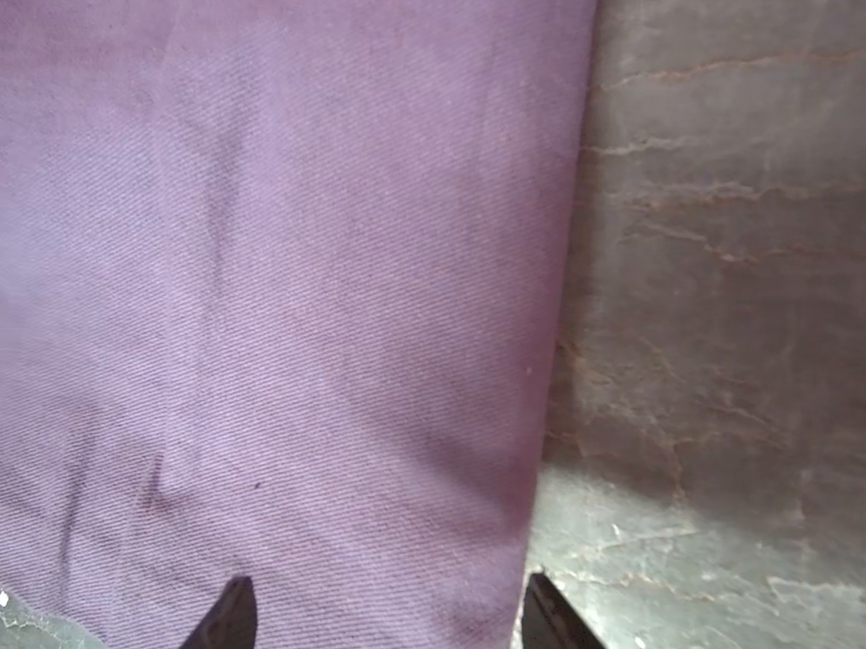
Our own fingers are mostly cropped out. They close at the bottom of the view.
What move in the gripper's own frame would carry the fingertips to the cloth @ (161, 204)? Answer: 7.7 cm to the left, then 5.9 cm up, then 9.8 cm forward.
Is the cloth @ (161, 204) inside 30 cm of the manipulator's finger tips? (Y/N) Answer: Y.
